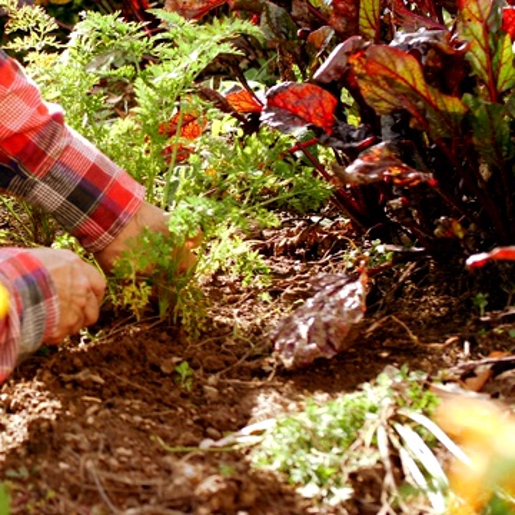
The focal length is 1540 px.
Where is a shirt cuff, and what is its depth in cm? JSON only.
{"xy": [22, 295], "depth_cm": 160.3}
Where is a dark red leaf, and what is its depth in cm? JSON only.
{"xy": [405, 89], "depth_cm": 174.5}
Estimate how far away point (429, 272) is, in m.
1.894
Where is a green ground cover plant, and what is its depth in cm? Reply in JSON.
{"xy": [359, 442], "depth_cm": 153.9}
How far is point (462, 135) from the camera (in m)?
1.769
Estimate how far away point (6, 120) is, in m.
1.720
